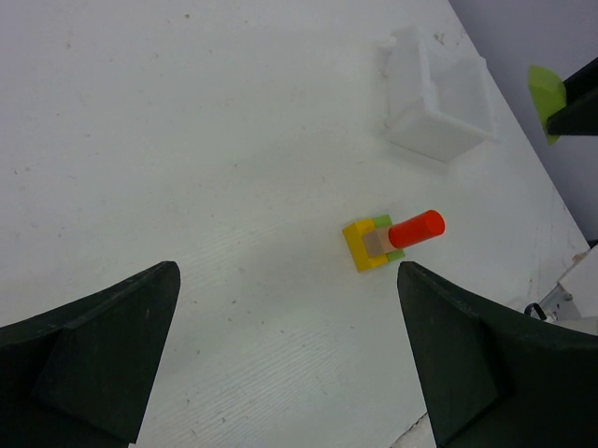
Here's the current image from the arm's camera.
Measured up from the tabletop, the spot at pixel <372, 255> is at 2.8 centimetres.
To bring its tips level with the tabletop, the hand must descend 17.7 centimetres.
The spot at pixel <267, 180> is 0.0 centimetres above the tabletop.
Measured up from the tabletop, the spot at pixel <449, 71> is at 3.0 centimetres.
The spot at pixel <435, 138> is 3.9 centimetres above the tabletop.
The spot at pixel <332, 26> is 0.0 centimetres above the tabletop.
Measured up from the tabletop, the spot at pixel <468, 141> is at 5.8 centimetres.
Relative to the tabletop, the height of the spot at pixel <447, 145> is 3.6 centimetres.
